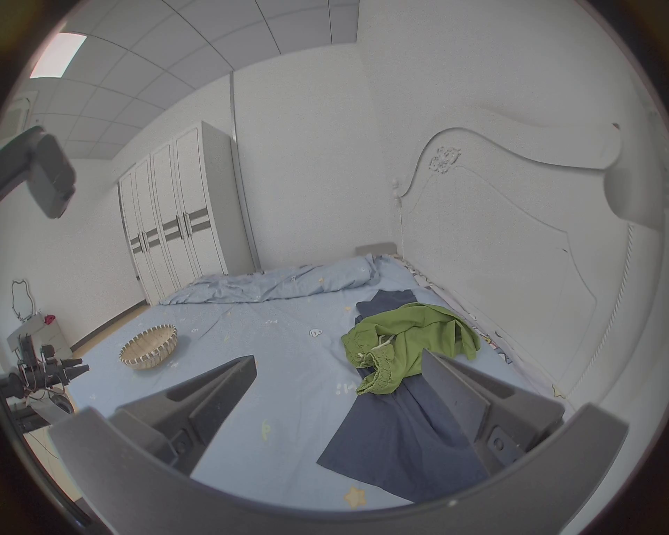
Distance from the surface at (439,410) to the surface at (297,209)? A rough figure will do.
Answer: The distance is about 1.91 metres.
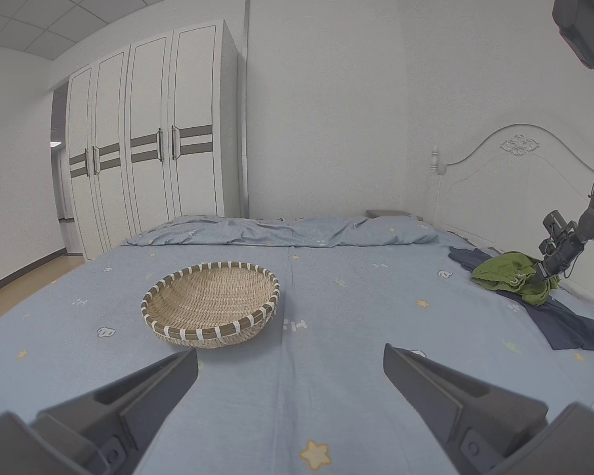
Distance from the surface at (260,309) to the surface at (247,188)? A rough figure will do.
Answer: The distance is about 1.68 metres.
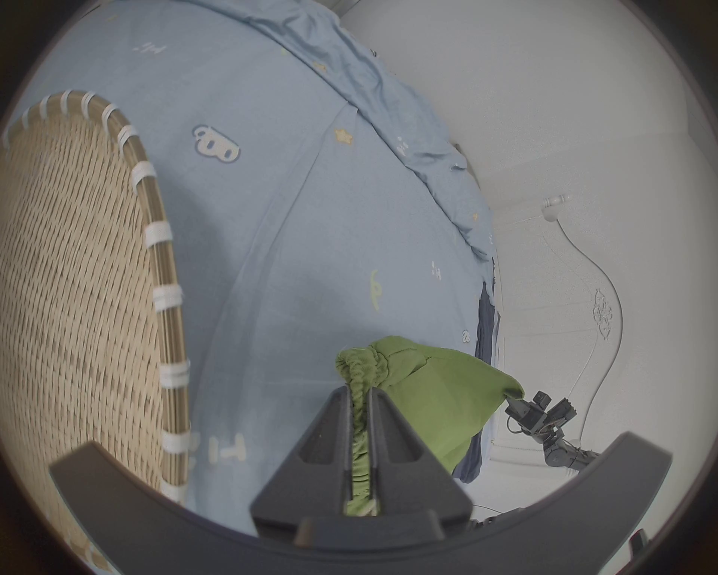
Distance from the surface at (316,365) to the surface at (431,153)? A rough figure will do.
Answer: The distance is about 0.51 metres.
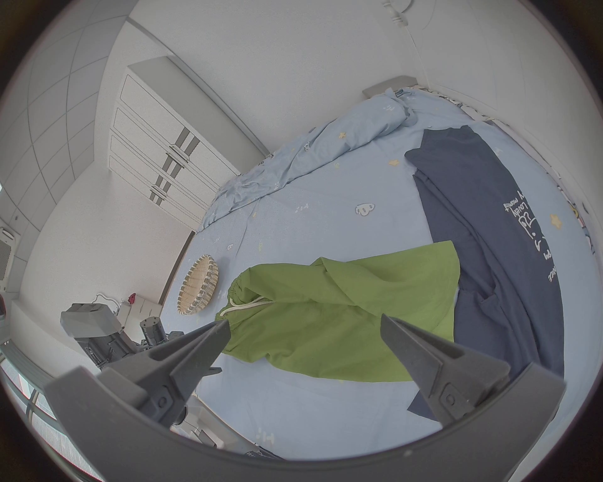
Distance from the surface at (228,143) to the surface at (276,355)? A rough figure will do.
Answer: The distance is about 1.63 metres.
